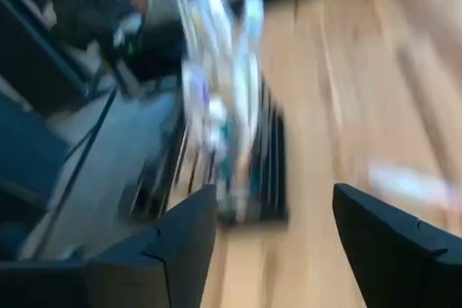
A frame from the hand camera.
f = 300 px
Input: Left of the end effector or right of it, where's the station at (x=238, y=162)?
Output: Left.
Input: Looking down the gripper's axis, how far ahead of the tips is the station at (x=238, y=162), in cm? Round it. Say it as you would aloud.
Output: Twelve centimetres.
